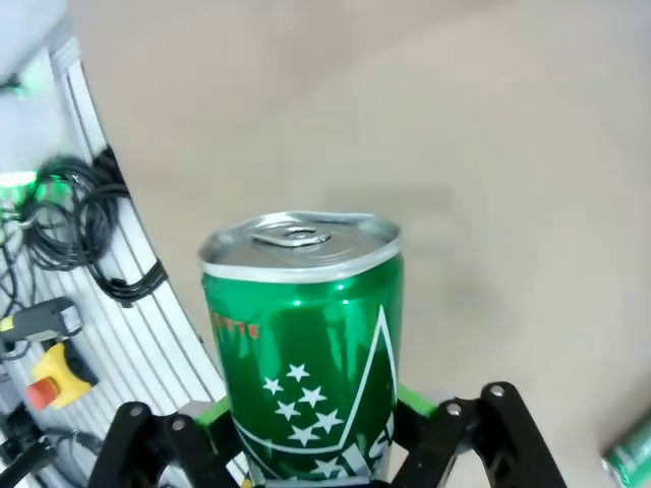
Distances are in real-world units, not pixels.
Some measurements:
Input: Judging from the image, how far is the spot at pixel (619, 393) from the spot at pixel (288, 54)?
Output: Around 15.0 inches
Input: The spot at pixel (224, 419) to the spot at pixel (250, 259), how far?
Output: Around 2.4 inches
Input: Does the spot at pixel (392, 77) sit beyond the 4 inches mark from the camera? Reply YES or NO.
Output: YES
Input: What distance is the spot at pixel (224, 419) from the camera at?
Output: Around 4.1 inches
Input: How do the spot at pixel (525, 271) and the spot at pixel (250, 259) compare, which is closer to the camera?
Output: The spot at pixel (250, 259)
Input: How far does the camera sit from the spot at pixel (570, 429)?
Output: Around 9.4 inches
